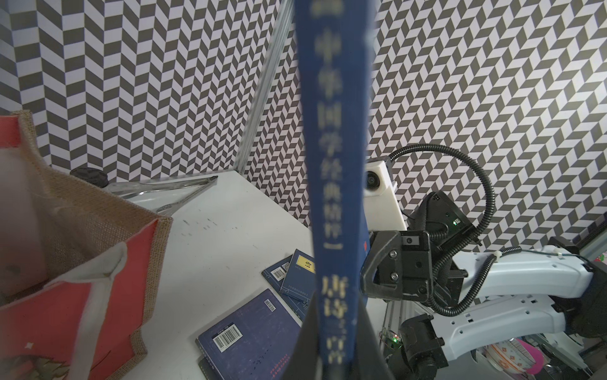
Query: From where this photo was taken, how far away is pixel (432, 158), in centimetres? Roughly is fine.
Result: 62 cm.
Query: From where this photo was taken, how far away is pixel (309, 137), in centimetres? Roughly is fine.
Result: 4 cm.
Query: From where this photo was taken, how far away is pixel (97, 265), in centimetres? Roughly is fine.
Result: 17 cm.
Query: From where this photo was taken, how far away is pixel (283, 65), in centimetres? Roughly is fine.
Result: 74 cm.
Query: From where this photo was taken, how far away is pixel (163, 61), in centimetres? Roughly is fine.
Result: 49 cm.
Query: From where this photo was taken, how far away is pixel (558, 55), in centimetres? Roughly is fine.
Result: 48 cm.
